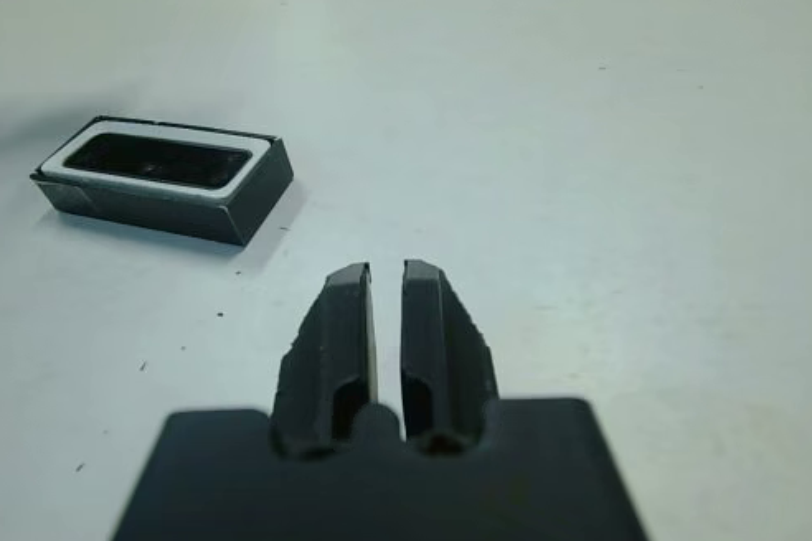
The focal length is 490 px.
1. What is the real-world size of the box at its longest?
10.9 centimeters
